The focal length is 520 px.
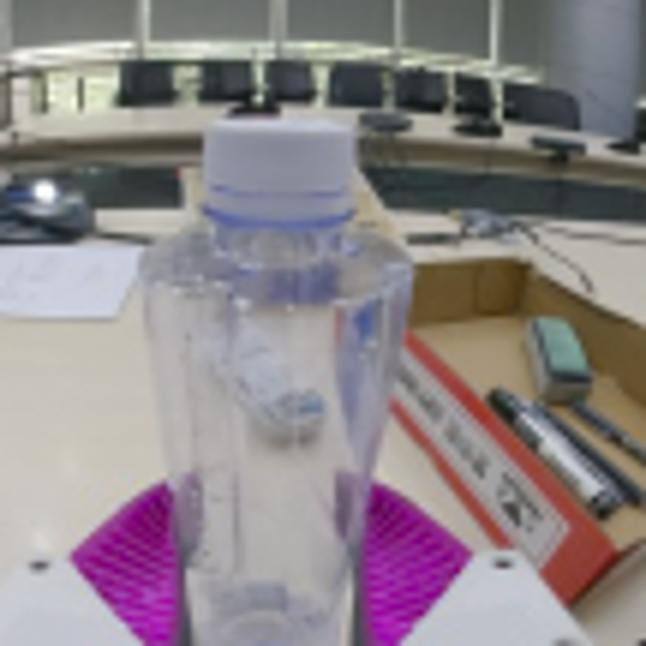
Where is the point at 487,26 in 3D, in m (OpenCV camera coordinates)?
(2.090, -3.510, 5.379)

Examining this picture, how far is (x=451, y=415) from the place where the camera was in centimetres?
34.2

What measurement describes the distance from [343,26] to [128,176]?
3809mm

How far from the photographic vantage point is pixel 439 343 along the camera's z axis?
51.0cm

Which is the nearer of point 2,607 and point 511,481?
point 2,607

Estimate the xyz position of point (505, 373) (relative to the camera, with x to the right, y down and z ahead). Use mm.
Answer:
(171, 49, 469)

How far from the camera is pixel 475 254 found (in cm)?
74.7

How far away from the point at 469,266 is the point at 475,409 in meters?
0.241

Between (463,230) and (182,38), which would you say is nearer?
(463,230)

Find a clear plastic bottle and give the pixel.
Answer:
(272,421)

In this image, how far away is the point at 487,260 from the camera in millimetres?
532

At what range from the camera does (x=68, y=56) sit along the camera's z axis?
418.7 cm

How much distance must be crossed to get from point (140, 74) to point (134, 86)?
0.422 ft

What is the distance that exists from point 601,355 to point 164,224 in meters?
0.629

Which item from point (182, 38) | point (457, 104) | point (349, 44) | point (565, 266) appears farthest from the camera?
point (457, 104)

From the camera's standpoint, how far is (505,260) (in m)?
0.541

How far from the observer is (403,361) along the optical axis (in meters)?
0.389

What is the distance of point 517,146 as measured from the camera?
1.892 meters

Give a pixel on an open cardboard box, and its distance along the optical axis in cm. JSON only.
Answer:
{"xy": [571, 415], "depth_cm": 41.5}
